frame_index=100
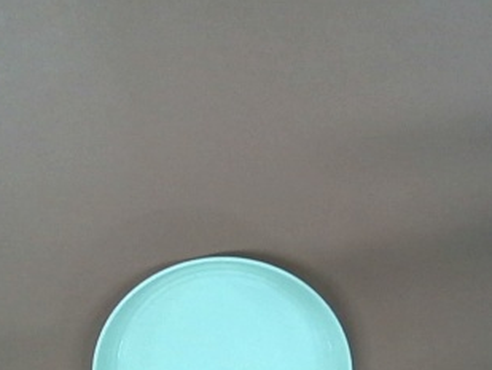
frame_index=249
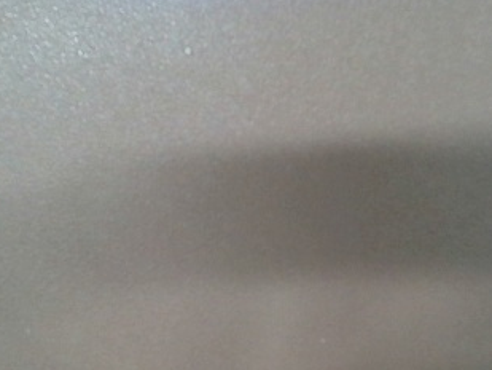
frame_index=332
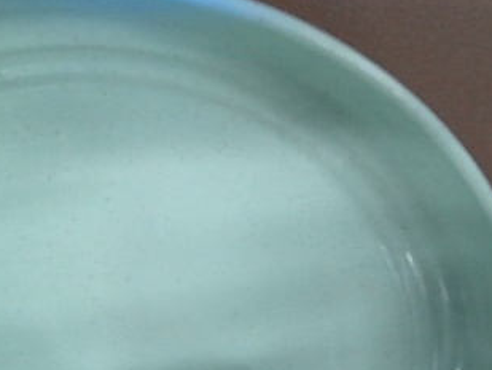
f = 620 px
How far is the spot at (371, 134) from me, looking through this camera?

About 123 millimeters.

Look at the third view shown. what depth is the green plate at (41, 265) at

About 136 millimeters.

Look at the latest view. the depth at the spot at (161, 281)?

About 141 millimeters.

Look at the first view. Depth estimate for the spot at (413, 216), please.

About 466 millimeters.

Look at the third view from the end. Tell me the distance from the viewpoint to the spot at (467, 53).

About 447 millimeters.

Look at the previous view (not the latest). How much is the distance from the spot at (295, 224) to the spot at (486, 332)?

About 51 millimeters.

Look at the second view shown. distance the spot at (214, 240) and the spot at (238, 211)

About 9 millimeters.

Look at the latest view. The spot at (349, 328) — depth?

About 151 millimeters.

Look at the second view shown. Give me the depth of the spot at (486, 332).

About 140 millimeters.

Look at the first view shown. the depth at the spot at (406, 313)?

About 480 millimeters.

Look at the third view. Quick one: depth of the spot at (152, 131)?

About 130 millimeters.

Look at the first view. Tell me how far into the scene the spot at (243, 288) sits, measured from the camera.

About 468 millimeters.

